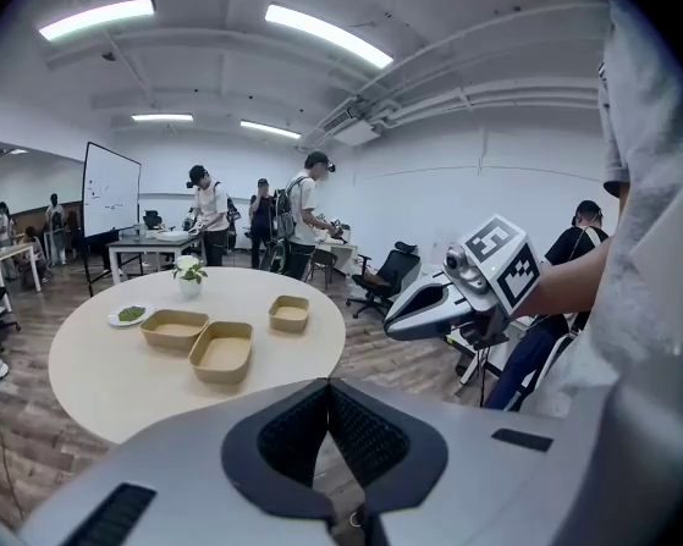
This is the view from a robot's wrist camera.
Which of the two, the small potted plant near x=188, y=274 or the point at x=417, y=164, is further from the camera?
The point at x=417, y=164.
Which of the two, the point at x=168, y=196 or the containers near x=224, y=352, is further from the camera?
The point at x=168, y=196.
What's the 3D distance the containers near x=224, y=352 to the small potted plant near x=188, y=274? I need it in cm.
37.8 centimetres.
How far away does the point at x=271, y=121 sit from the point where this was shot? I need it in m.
3.213 metres.
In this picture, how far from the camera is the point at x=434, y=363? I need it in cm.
171.0 centimetres.
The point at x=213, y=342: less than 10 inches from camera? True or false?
False.
